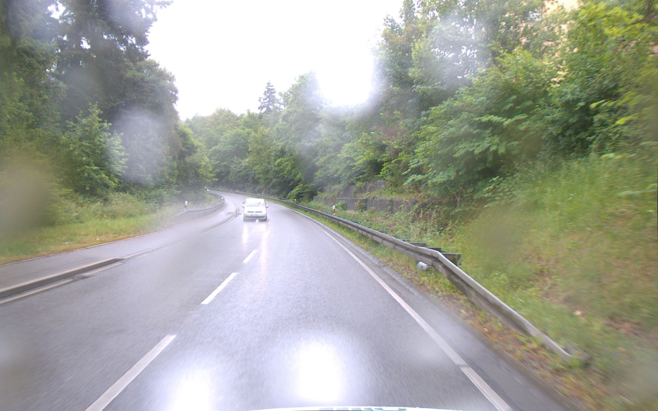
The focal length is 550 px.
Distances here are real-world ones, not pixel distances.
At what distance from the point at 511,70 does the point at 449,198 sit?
13.9 ft

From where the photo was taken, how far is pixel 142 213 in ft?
114

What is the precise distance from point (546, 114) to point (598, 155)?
1.93 m

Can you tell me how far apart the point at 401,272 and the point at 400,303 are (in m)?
3.38

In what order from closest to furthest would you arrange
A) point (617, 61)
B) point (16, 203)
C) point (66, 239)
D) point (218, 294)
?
point (218, 294), point (617, 61), point (66, 239), point (16, 203)

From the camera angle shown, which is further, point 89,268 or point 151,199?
point 151,199

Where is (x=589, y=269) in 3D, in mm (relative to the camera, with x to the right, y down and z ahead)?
(3869, 968, 8372)

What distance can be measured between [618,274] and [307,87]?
207 feet

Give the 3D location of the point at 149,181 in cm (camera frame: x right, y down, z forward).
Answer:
(-1459, -155, 4363)

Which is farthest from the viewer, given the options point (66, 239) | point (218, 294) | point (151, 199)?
point (151, 199)

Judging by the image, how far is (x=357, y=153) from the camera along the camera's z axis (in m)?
36.2

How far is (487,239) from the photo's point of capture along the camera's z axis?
1334cm

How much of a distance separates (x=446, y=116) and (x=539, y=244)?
8.94 metres

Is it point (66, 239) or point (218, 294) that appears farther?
point (66, 239)

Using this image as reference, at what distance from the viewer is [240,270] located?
517 inches

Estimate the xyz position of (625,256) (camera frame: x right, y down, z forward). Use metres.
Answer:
(4.18, 0.75, 7.92)

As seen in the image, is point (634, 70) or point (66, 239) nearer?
point (634, 70)

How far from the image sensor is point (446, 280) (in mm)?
9537

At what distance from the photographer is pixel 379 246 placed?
17.1 m

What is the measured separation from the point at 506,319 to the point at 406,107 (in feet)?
62.6

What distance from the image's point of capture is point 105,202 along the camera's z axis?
32.4 meters

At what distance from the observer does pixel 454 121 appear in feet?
55.3

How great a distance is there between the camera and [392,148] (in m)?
28.7
